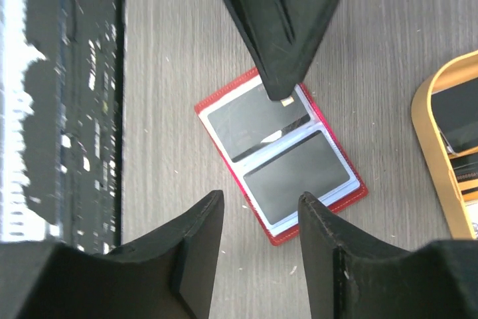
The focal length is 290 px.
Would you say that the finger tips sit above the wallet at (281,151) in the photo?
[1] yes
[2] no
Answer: [2]
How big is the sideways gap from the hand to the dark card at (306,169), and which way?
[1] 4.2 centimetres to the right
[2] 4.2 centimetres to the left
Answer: [1]
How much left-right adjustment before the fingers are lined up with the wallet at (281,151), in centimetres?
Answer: 1.9 centimetres to the right
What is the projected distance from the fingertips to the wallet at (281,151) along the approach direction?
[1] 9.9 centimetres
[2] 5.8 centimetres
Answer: [1]
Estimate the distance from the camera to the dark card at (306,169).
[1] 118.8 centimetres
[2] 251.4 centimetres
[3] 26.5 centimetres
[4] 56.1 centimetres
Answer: [3]
